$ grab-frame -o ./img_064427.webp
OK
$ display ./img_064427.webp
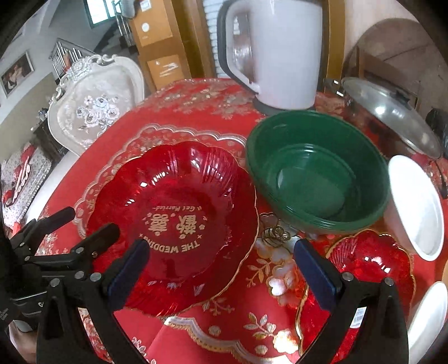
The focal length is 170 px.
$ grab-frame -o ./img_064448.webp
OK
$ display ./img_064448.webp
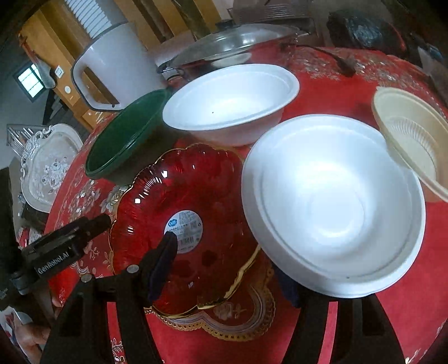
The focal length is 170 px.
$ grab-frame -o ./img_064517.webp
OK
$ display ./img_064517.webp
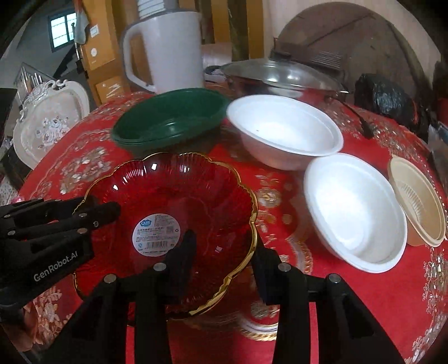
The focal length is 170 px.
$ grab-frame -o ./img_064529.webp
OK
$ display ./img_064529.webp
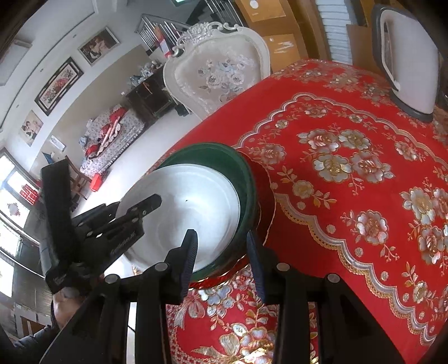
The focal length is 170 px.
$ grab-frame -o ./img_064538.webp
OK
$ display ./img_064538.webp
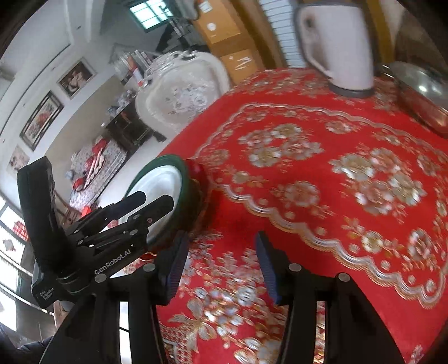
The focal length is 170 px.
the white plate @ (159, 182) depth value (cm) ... 29
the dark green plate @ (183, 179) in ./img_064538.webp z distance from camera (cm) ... 24
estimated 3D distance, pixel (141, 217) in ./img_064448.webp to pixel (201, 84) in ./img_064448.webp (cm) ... 19
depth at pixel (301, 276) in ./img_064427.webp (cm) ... 15
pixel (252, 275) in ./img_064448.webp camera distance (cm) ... 13
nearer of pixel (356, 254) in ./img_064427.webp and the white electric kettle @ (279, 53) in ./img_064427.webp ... pixel (356, 254) in ./img_064427.webp
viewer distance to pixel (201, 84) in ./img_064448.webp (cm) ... 20
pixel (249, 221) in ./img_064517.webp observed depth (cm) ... 12
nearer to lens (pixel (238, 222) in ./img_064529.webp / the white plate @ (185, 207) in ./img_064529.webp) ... pixel (238, 222) in ./img_064529.webp
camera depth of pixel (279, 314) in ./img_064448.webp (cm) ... 10
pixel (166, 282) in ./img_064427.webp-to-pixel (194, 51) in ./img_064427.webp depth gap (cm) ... 57
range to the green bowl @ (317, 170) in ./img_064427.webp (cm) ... 21
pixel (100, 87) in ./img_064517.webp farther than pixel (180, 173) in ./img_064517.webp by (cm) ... 67
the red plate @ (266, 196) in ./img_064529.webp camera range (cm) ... 18
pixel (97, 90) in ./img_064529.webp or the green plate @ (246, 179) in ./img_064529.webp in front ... green plate @ (246, 179) in ./img_064529.webp
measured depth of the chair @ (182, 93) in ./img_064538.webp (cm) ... 75
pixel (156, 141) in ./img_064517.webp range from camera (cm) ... 16
